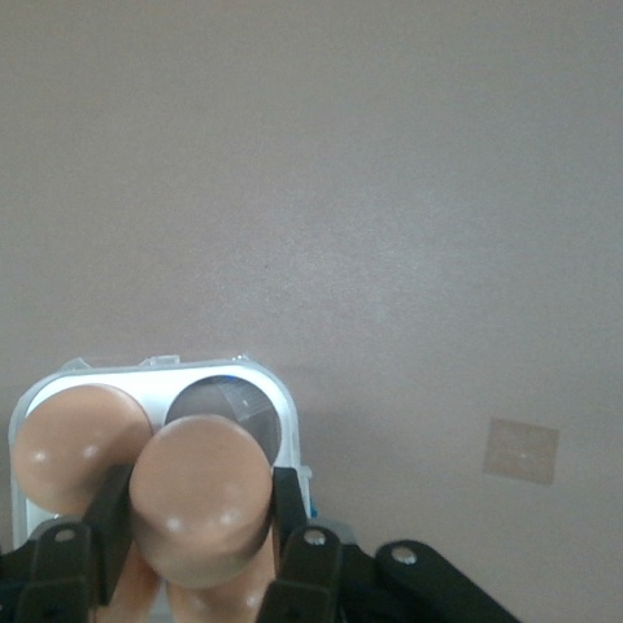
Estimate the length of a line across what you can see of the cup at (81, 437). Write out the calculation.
True size ≈ 4.4 cm
Edges: (26, 493), (125, 394)
Apparent size = √((125 - 26)² + (493 - 394)²) = 140 px
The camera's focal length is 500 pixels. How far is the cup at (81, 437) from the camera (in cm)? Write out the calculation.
Distance = focal length · true size / apparent size = 500 · 4.4 / 140 = 15.7 cm
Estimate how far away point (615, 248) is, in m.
0.215
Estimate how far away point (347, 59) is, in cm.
22.4
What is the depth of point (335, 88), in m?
0.223
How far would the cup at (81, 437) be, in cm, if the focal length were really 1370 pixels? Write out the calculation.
Distance = focal length · true size / apparent size = 1370 · 4.4 / 140 = 43.1 cm
